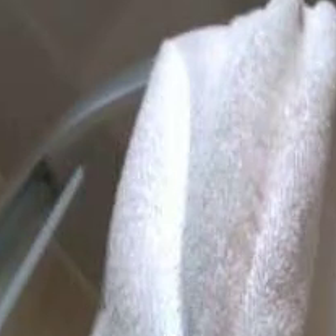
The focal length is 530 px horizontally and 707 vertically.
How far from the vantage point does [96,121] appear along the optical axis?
0.655 m

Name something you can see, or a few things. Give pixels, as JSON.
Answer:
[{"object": "white towel", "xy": [237, 226]}]

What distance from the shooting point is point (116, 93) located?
64.0cm

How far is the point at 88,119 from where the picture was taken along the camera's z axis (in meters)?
0.662

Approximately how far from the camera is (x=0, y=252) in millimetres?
547
